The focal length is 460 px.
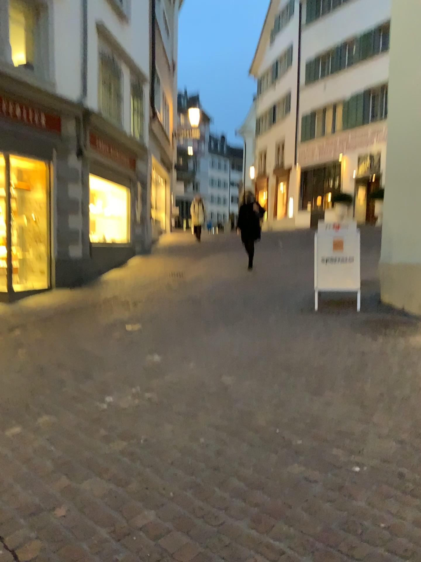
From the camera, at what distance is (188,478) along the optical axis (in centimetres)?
223

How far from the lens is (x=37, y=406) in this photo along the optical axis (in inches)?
129

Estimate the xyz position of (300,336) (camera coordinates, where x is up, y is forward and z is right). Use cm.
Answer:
(-57, 430, 84)

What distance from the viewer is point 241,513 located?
75.9 inches

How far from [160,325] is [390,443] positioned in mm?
2837

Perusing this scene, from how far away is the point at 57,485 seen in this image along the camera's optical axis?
88.3 inches

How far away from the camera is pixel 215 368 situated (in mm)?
3732

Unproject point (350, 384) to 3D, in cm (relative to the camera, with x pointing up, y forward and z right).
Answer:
(-78, 329, 100)

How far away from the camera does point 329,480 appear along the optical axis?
2115mm

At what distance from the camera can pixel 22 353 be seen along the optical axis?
14.7ft

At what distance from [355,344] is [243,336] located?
3.31 ft

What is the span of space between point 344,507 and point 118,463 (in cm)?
115

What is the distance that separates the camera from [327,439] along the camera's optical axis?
250cm

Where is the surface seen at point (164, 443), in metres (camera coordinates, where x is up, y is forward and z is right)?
(-0.94, 2.60, -0.25)

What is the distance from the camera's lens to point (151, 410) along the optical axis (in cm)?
304

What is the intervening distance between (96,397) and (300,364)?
1605mm

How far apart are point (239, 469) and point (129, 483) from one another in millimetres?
536
